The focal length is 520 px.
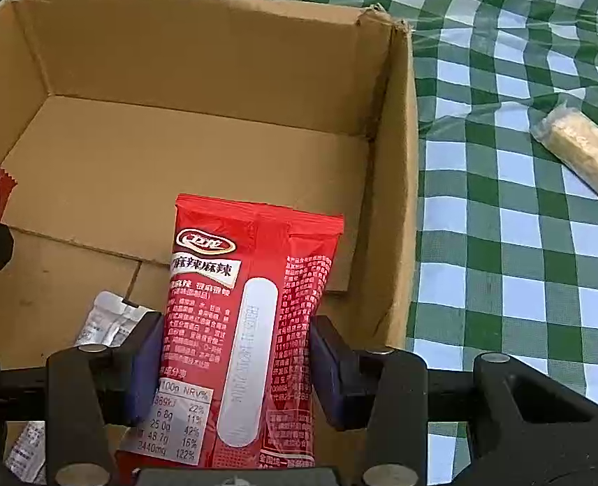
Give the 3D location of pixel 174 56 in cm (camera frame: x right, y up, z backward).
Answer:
(-8.3, 12.6, -33.1)

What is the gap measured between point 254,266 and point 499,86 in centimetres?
37.0

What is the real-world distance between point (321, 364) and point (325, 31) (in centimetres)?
23.3

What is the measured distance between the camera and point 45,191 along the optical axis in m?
0.322

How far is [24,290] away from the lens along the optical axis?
0.282 metres

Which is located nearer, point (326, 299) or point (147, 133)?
point (326, 299)

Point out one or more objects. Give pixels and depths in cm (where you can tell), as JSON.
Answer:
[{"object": "printed red snack pack", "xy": [249, 315], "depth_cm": 14.0}, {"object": "cardboard box", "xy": [395, 183]}, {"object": "pale bar", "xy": [594, 162], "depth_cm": 35.8}]

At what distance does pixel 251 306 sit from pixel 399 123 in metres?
0.146

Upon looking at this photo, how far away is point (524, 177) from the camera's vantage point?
37.6 cm

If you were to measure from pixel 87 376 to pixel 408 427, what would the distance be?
0.174ft

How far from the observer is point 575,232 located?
349mm

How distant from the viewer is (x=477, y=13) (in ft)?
1.525

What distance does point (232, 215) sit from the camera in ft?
0.525

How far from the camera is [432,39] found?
0.455 m

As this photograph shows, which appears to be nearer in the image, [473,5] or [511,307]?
[511,307]

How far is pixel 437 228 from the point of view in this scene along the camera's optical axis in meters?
0.352

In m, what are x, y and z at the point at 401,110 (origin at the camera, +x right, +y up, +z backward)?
(0.052, 0.065, -0.251)

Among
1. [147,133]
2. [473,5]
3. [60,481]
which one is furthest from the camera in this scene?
[473,5]
